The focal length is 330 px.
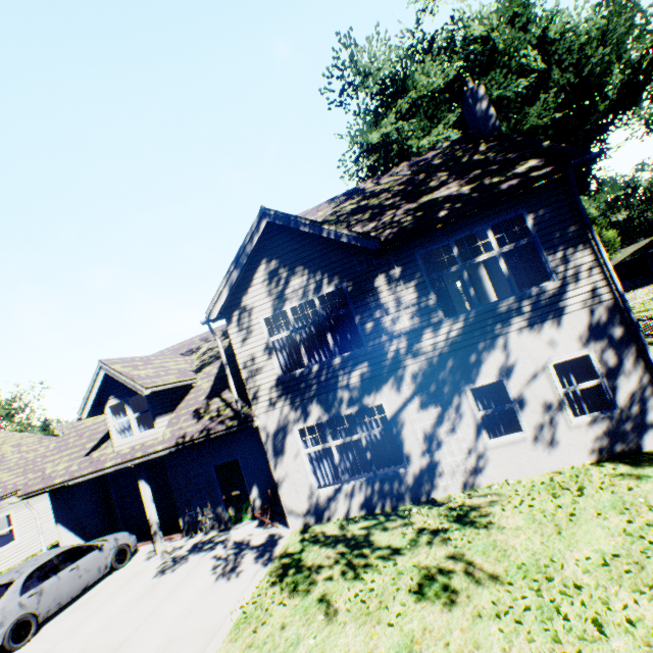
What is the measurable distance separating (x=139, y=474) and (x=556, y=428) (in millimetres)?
12806

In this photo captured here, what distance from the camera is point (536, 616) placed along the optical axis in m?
4.56

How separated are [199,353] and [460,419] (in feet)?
37.5

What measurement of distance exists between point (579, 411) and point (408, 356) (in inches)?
173

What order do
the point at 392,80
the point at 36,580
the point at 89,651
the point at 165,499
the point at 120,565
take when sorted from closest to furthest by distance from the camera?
the point at 89,651 < the point at 36,580 < the point at 120,565 < the point at 165,499 < the point at 392,80

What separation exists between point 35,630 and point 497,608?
11.7 metres

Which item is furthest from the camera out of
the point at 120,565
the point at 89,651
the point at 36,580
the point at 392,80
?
the point at 392,80

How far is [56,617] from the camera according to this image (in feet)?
30.7

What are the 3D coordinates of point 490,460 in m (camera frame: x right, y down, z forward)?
(4.21, 3.45, 8.39)

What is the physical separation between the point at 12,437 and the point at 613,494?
98.0 feet

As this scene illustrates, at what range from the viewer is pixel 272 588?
23.8 ft

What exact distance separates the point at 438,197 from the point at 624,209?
279 feet

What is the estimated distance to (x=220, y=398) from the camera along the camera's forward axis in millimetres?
11477

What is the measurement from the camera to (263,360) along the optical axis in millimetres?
10133

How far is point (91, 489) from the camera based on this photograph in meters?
14.3

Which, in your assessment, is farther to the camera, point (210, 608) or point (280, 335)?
point (280, 335)

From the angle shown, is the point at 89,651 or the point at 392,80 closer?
the point at 89,651

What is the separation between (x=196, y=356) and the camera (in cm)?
1491

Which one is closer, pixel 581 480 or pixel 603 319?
pixel 581 480

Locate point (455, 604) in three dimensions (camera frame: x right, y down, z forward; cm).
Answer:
(206, 444, 521)

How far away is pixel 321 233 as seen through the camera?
920cm

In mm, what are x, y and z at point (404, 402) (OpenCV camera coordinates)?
(2150, 2093, 8992)

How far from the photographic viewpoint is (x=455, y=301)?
59.3 ft
